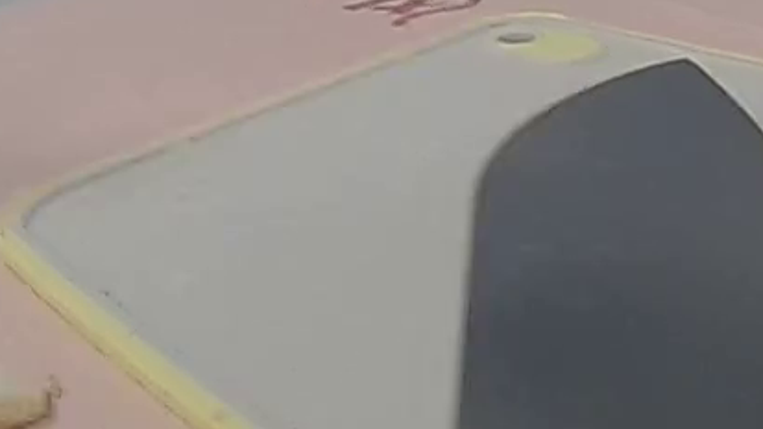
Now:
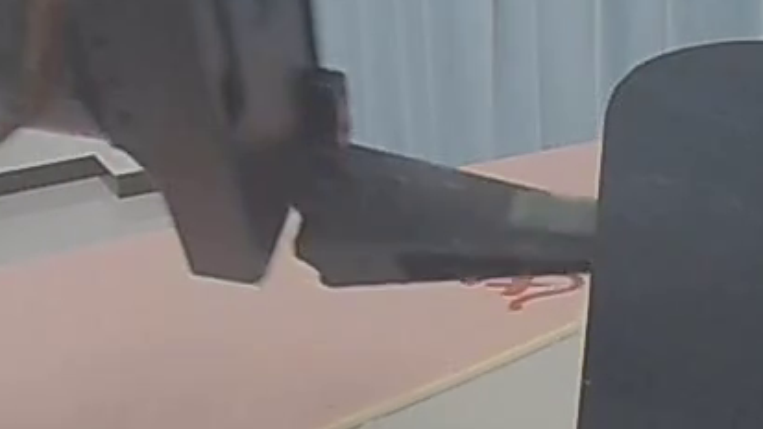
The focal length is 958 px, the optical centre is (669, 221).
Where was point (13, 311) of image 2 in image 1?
out of view
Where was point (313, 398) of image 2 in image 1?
[149, 113]
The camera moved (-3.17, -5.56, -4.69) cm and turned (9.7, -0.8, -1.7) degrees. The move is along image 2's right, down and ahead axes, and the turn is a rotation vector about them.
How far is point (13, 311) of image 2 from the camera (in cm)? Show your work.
Match in image 1: out of view, so can't triangulate
Depth by eye ≈ 39.5 cm
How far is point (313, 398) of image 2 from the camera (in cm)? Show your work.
Match in image 1: (149, 113)
Lens distortion: too large to triangulate
Depth by eye ≈ 33.3 cm
